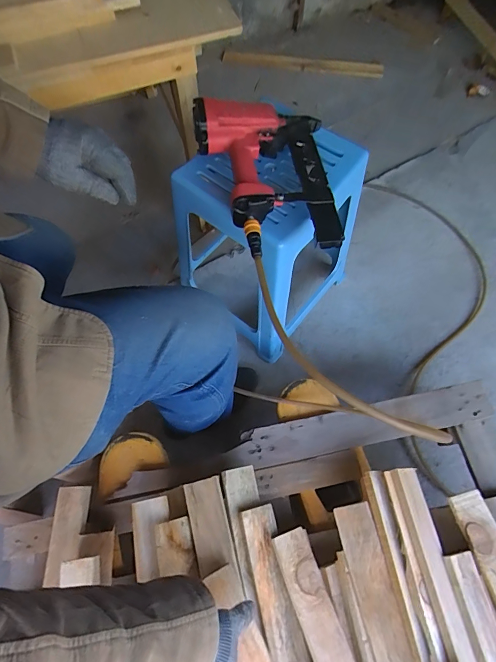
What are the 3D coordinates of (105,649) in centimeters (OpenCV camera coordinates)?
(-12.0, 26.9, 30.1)

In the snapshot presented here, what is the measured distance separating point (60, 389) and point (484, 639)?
0.72 metres

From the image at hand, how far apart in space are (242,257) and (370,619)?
938mm

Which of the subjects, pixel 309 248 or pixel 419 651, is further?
pixel 309 248

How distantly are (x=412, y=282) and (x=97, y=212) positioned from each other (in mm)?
1055

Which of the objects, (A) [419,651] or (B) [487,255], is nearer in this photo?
(A) [419,651]

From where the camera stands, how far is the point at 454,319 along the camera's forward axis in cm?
108.3

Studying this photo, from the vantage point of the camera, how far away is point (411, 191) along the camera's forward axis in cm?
133.9

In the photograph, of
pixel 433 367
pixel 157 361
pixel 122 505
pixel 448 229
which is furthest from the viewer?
pixel 448 229

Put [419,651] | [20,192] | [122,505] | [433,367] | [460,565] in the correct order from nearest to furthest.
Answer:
[419,651] → [460,565] → [122,505] → [433,367] → [20,192]

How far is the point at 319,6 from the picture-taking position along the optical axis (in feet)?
7.04

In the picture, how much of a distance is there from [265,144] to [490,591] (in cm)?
88.0

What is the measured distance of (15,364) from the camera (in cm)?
35.4

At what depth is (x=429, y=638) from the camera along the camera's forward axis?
0.53 metres

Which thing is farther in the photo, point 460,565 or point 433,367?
point 433,367

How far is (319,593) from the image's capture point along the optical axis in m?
0.59

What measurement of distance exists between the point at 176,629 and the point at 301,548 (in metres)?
0.31

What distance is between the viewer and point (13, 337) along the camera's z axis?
0.36 metres

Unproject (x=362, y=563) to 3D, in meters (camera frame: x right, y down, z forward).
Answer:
(0.193, 0.388, 0.597)

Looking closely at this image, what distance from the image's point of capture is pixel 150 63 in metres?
0.70

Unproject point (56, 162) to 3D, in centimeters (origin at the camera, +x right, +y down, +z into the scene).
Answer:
(-21.9, -19.2, 40.7)

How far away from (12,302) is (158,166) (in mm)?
1348

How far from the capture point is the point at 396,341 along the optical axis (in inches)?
41.01
